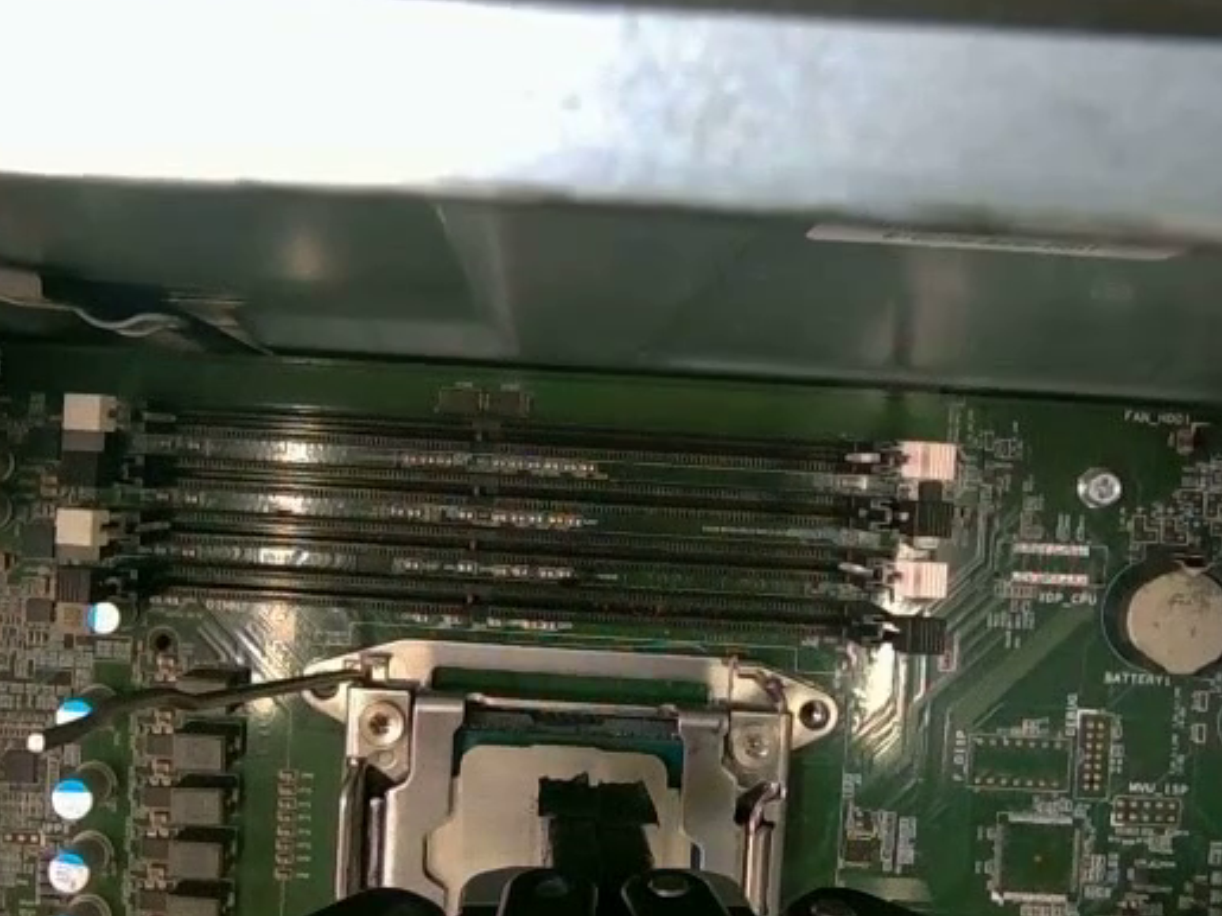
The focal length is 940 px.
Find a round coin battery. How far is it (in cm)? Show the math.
Pixel: (1178, 620)
Endpoints: (1167, 551), (1167, 672)
Span in the image = 672 - 551 = 121 px
Actual span ≈ 2.3 cm
Depth = focal length × actual span / span in the image = 940 × 2.3 / 121 = 17.9 cm
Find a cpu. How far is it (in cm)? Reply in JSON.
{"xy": [494, 784], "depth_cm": 17.8}
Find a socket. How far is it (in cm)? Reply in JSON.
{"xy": [385, 793], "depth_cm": 17.8}
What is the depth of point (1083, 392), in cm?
18.0
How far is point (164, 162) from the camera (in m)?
0.032
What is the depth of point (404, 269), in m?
0.116
